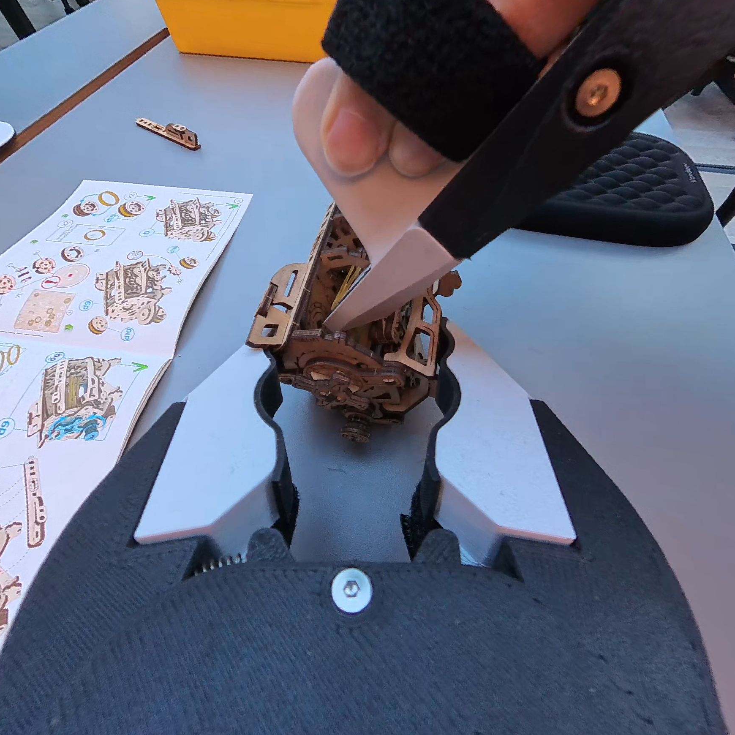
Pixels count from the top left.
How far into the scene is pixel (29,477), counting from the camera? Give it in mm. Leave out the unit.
156
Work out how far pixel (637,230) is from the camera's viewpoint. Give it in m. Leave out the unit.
0.231
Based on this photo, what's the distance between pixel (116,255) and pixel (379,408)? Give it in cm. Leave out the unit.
21.2
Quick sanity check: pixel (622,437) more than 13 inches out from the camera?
Nope
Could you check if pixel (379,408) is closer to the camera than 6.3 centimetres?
Nope
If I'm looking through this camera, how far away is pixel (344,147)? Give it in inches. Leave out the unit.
3.1
